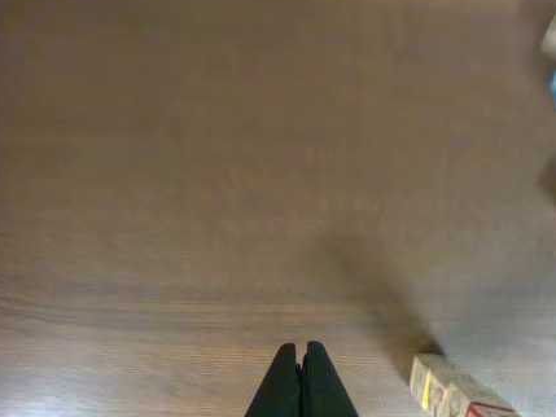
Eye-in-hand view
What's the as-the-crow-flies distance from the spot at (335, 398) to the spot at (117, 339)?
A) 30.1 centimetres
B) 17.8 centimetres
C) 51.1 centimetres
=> A
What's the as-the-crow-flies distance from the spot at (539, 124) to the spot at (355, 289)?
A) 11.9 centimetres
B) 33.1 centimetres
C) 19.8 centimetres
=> C
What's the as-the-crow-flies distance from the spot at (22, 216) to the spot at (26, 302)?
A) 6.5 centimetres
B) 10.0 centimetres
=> A
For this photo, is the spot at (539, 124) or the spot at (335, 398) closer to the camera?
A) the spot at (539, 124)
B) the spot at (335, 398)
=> B
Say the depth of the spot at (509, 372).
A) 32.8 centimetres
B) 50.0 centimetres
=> A
